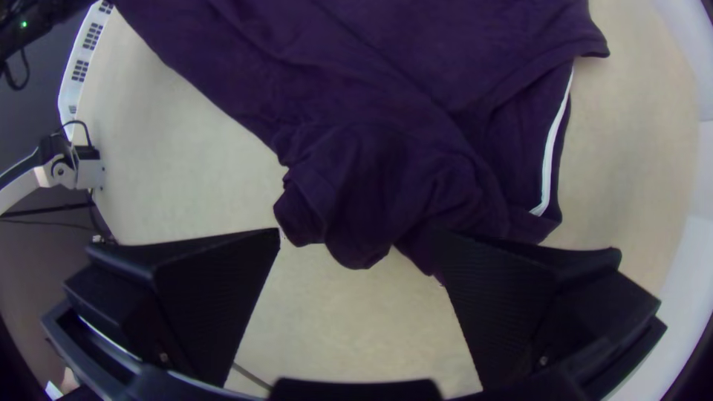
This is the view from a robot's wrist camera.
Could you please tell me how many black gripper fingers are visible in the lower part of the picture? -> There are two black gripper fingers.
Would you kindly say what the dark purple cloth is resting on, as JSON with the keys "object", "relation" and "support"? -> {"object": "dark purple cloth", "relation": "on", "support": "pale beige surface"}
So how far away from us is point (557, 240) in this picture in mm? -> 168 millimetres
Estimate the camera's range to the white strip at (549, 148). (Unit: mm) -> 164 millimetres
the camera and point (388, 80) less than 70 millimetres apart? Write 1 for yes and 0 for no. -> 0
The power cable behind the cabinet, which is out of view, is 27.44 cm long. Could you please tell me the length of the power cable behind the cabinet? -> The power cable behind the cabinet is 27.44 cm long.
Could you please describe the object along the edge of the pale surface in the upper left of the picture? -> It is a white, curved piece with groups of small dark slots in it.
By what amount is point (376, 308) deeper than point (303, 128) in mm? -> 26 millimetres
